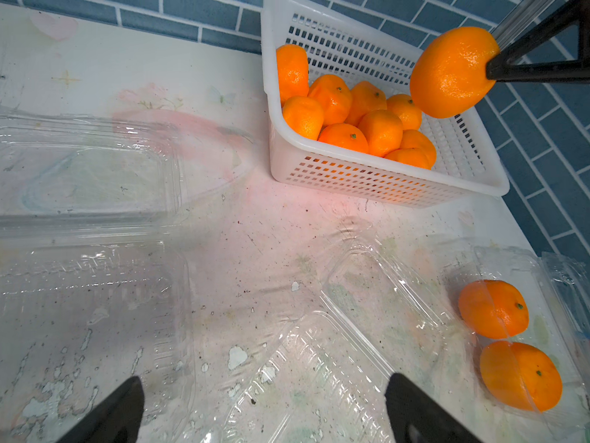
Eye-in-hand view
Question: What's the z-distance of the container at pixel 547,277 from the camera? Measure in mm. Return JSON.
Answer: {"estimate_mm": 532}

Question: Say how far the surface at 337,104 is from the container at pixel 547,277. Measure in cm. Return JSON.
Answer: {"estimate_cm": 51.4}

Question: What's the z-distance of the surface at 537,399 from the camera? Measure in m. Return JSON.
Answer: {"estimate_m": 0.311}

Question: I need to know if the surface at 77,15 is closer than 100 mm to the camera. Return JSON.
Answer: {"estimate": false}

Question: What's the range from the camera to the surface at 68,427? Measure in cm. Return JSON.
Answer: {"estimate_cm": 16.3}

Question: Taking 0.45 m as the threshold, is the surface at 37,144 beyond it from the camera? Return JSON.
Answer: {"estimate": false}

